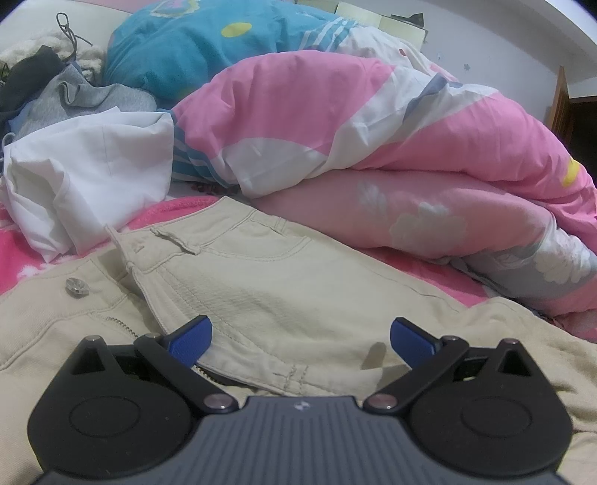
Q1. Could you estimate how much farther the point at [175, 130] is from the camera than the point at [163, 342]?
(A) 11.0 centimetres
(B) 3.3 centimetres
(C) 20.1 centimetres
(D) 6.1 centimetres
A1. (C)

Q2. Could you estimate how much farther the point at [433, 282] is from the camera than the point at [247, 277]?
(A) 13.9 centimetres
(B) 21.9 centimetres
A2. (A)

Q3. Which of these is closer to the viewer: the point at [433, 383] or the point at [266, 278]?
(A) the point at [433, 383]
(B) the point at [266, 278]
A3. (A)

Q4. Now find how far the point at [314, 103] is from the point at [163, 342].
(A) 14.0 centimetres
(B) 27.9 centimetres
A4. (B)

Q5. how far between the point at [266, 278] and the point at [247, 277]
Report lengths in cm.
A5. 1.5 centimetres

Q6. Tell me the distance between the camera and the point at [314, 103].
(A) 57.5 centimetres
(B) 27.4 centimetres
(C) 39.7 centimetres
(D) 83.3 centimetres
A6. (B)

